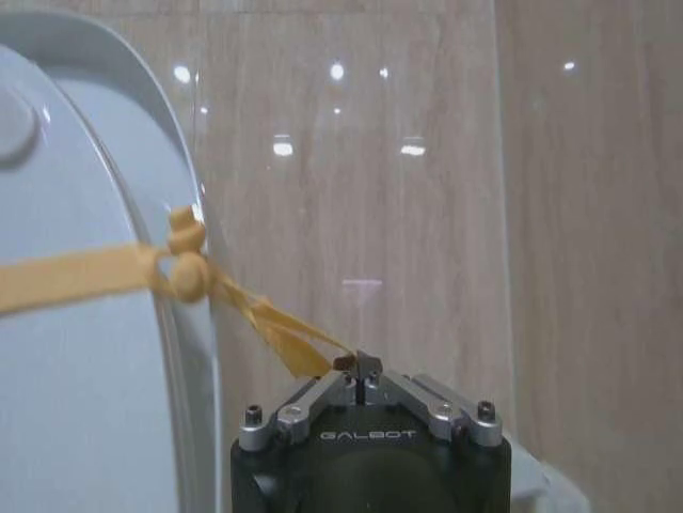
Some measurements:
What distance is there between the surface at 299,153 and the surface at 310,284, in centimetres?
roughly 17.7 centimetres
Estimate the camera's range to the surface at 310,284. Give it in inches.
roughly 23.2 inches
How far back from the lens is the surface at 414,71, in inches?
roughly 24.7 inches
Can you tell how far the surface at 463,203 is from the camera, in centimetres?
roughly 60.1 centimetres
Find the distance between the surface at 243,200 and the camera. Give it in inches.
roughly 23.8 inches
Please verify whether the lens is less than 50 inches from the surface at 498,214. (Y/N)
Y
